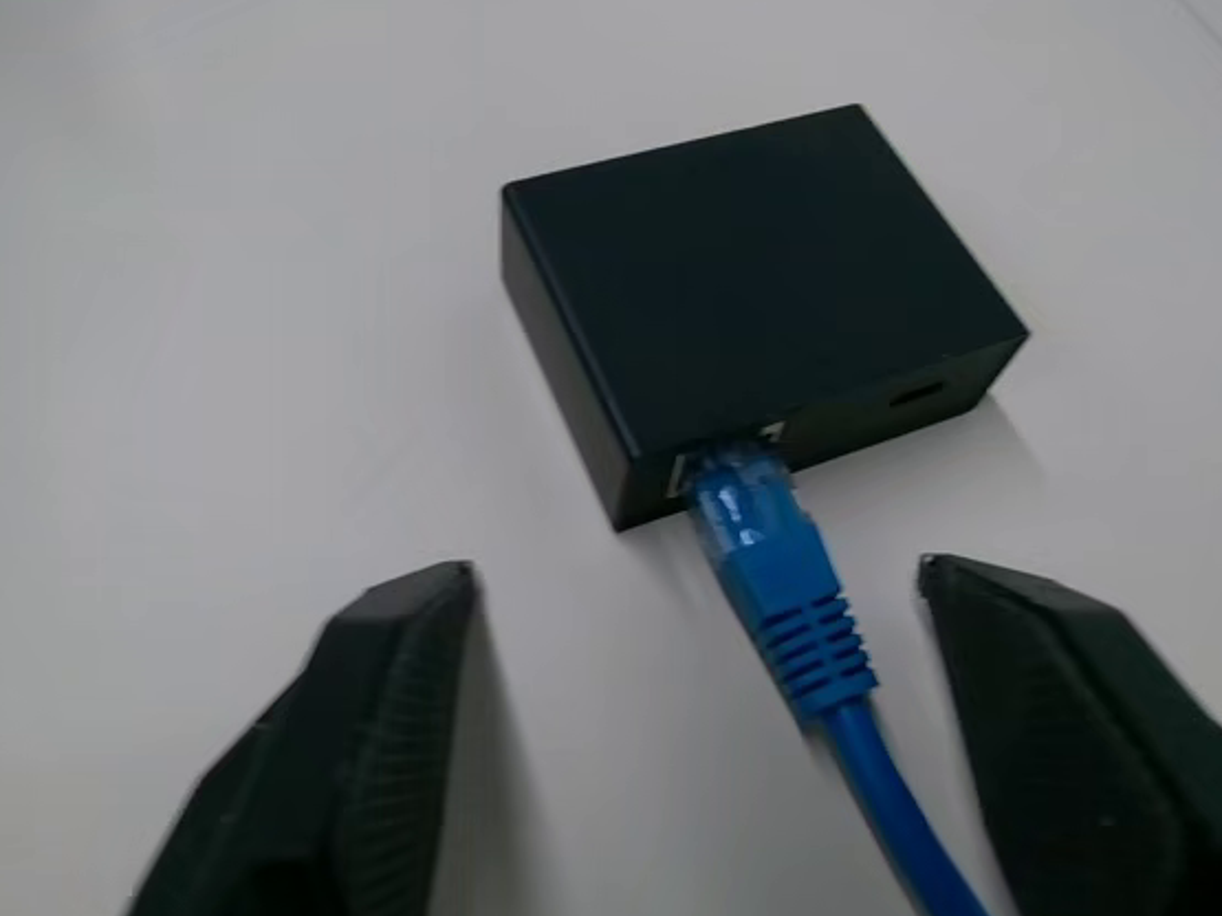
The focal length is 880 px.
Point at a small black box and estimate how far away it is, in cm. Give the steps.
Pixel: (769, 282)
Opposite edges: (708, 139), (818, 460)
Size in the image = sqrt((818 - 708)^2 + (460 - 139)^2) = 339 px
Actual size ≈ 4.5 cm
Distance = focal length * actual size / size in the image = 880 * 4.5 / 339 = 11.7 cm
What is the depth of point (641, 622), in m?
0.109
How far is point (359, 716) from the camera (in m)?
0.066
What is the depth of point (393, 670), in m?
0.072
